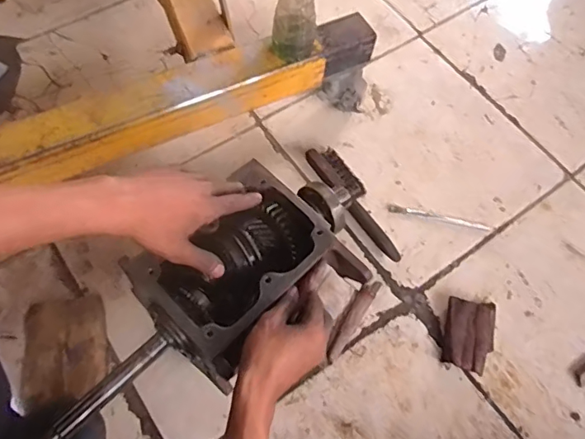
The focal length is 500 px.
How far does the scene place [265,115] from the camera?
3.001ft

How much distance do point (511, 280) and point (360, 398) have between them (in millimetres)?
310

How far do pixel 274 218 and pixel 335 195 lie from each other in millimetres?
105

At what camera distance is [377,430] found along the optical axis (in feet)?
2.27

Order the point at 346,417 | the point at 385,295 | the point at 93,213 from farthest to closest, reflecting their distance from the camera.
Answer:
the point at 385,295 > the point at 346,417 > the point at 93,213

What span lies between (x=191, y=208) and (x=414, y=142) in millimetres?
556

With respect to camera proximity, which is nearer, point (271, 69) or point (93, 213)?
point (93, 213)

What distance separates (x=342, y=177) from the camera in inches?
32.91

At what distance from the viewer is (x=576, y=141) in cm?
93.8

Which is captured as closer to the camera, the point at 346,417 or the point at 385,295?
the point at 346,417

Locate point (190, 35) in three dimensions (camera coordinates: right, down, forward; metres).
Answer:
(-0.158, -0.282, 0.764)

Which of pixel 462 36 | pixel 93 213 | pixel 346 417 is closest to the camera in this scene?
pixel 93 213

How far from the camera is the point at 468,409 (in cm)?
71.9

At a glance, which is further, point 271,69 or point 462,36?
point 462,36

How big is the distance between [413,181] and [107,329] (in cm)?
55.0

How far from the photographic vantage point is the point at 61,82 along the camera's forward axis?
2.974ft

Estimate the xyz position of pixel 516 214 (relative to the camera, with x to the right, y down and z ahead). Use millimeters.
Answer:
(378, -9, 863)

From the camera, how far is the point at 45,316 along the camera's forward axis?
71.3cm

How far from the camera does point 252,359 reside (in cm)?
47.5

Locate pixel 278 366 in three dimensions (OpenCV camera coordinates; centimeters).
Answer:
(-1.4, 14.0, 47.8)

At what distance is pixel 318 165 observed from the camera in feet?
2.78

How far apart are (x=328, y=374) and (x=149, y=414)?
25.4 centimetres

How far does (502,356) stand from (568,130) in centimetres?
46.0
